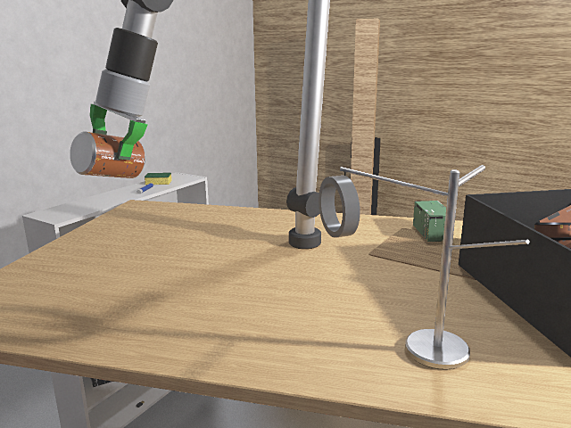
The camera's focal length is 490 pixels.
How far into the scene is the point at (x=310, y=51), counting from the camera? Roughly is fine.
~115 cm
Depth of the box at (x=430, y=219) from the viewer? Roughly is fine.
~128 cm
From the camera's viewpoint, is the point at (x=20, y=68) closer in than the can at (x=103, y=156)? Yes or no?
no
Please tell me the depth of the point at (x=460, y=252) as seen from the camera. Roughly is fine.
~114 cm
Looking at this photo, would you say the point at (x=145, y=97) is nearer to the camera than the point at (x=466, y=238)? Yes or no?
yes
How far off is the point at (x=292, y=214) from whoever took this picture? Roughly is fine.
~153 cm
